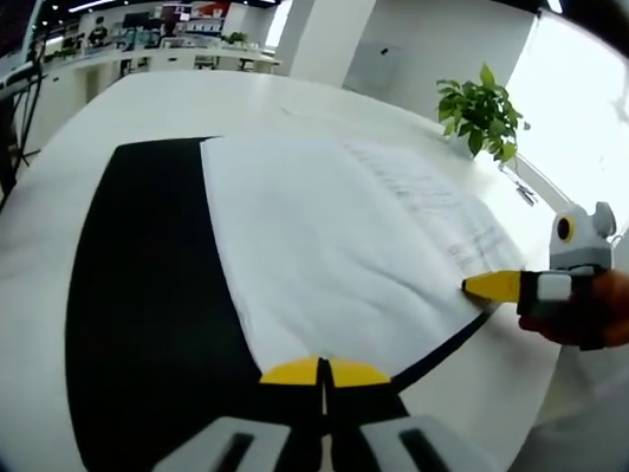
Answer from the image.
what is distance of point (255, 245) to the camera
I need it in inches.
6.7 in

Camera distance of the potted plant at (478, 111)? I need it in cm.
67.1 cm

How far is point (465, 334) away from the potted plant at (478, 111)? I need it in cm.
86.8 cm

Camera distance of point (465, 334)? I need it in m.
0.162 m

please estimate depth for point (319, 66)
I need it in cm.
241.4 cm

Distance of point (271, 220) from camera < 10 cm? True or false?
false

